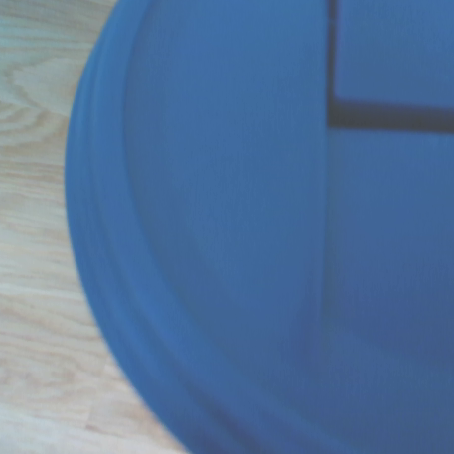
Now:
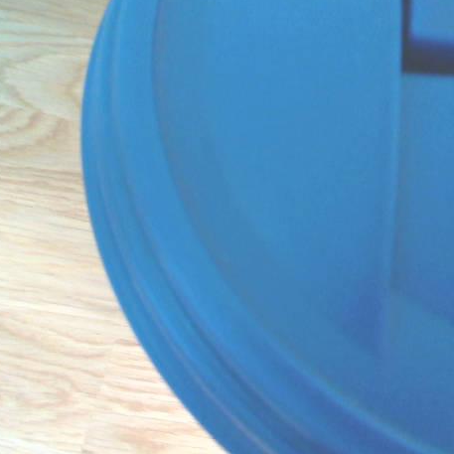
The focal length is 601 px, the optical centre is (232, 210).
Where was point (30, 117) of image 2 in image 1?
[37, 116]
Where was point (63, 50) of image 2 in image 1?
[68, 53]
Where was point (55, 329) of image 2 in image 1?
[61, 313]
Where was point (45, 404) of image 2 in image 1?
[52, 383]
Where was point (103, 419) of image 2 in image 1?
[107, 397]
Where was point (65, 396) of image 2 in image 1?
[70, 376]
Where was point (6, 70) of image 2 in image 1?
[14, 72]
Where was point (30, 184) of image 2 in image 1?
[37, 178]
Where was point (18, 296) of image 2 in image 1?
[26, 283]
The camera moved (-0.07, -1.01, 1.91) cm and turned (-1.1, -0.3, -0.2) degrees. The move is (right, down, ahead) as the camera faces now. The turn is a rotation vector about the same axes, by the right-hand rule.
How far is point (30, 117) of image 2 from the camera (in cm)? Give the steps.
Match in image 1: (37, 116)
Lens distortion: small
Without the rotation = (37, 116) rotated by (1.1, 0.3, 0.2) degrees = (40, 104)
Disparity in y = 104 − 117 = -13 px
Pixels from centre = 104 − 210 = -106 px
Depth = (focal length × move down − pixels from centre × move ahead) / disparity = (601 × (-1.01) − (-106) × 1.91) / (-13) = (-607.01 − (-202.46)) / (-13) = -404.55 / (-13) = 31.1 cm
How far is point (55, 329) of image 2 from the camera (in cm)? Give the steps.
Match in image 1: (61, 313)
Lens distortion: small
Without the rotation = (61, 313) rotated by (1.1, 0.3, 0.2) degrees = (65, 300)
Disparity in y = 300 − 329 = -29 px
Pixels from centre = 300 − 210 = 90 px
Depth = (focal length × move down − pixels from centre × move ahead) / disparity = (601 × (-1.01) − 90 × 1.91) / (-29) = (-607.01 − 171.9) / (-29) = -778.91 / (-29) = 26.9 cm
